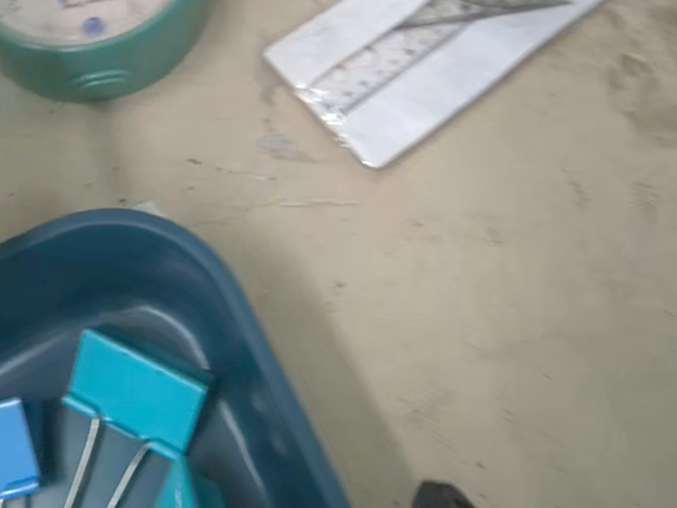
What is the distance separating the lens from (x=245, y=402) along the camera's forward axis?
0.210 m

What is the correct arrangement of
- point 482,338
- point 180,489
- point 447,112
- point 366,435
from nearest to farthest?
point 180,489
point 366,435
point 482,338
point 447,112

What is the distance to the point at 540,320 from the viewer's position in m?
0.270

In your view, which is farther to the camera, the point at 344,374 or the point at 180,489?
the point at 344,374

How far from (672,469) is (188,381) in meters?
0.187

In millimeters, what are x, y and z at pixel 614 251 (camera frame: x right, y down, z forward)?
(115, -3, 285)

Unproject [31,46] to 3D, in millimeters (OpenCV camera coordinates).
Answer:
(-134, -85, 223)

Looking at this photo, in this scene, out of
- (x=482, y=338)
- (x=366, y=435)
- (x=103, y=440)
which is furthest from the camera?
(x=482, y=338)

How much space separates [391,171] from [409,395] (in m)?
0.094

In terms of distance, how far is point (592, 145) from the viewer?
0.985 feet

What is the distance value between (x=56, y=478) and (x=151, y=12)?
0.619ft

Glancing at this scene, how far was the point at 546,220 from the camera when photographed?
284 mm

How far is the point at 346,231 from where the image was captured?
10.47 inches

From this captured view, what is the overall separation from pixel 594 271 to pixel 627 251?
0.018 metres

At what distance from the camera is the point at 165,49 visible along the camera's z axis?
25.5cm

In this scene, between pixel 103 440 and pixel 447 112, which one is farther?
pixel 447 112

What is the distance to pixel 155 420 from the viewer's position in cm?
21.4

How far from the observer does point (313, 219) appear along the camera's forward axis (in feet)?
0.870

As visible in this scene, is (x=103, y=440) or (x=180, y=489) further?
(x=103, y=440)

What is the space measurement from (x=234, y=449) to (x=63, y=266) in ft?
0.312

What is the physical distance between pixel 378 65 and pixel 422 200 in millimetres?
66

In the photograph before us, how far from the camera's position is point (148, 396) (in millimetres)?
213

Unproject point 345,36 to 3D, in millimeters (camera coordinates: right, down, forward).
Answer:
(2, -103, 289)
